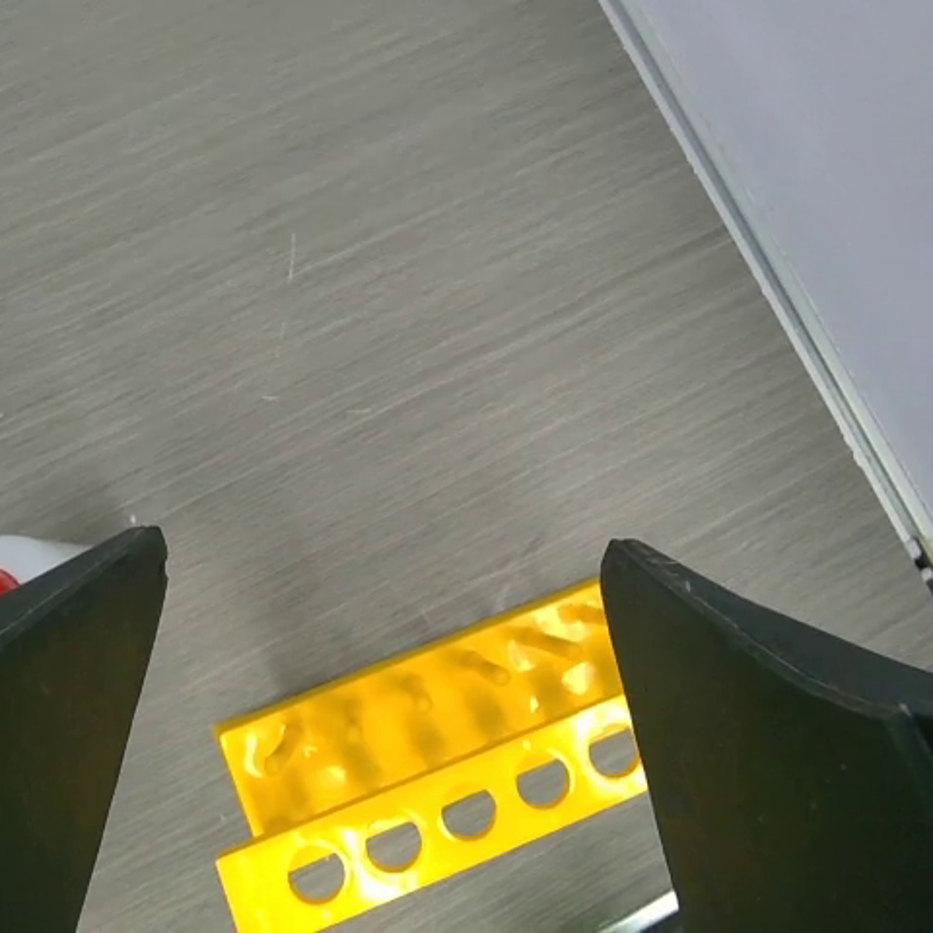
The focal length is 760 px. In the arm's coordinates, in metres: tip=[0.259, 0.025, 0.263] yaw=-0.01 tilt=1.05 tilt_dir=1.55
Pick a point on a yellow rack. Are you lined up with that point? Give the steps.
Yellow rack: at (430, 778)
Going straight down, the gripper lands at: (375, 585)
Offset right in the image ≈ 0.023 m
Offset up in the image ≈ -0.077 m
Image right, in the arm's axes = (cos(yaw), sin(yaw)) = (cos(-0.01), sin(-0.01)) = (1.000, -0.010)
Image up, in the arm's axes = (-sin(yaw), cos(yaw)) = (0.010, 1.000)
Move = offset right × image right + offset up × image up = 0.023 × (1.000, -0.010) + (-0.077) × (0.010, 1.000) = (0.022, -0.077) m
Goal = tip + move = (0.259, 0.025) + (0.022, -0.077) = (0.281, -0.052) m
Distance to move = √(0.022² + (-0.077)²) = 0.080 m
Lined up (within 0.02 m)? 0.080 ≥ 0.02, so no
